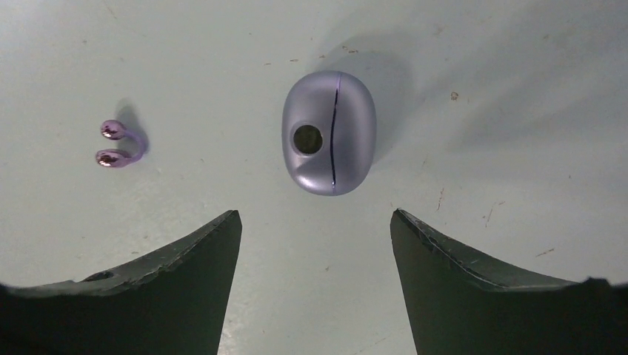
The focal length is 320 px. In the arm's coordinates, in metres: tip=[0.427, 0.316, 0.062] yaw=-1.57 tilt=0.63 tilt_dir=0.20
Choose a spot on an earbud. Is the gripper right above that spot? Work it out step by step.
Earbud: pixel (112, 158)
Where the gripper would land: (320, 202)
Error right in the image ≈ -0.129 m
Error up in the image ≈ 0.017 m
Image right, in the arm's axes = (cos(yaw), sin(yaw)) = (cos(-1.57), sin(-1.57)) = (0.001, -1.000)
Image up, in the arm's axes = (-sin(yaw), cos(yaw)) = (1.000, 0.001)
Move = error right × image right + error up × image up = -0.129 × (0.001, -1.000) + 0.017 × (1.000, 0.001) = (0.017, 0.129) m
Goal = tip + move = (0.427, 0.316) + (0.017, 0.129) = (0.444, 0.445) m
Length of the move = √(0.017² + 0.129²) = 0.130 m
Lined up (within 0.02 m)? 0.130 ≥ 0.02, so no
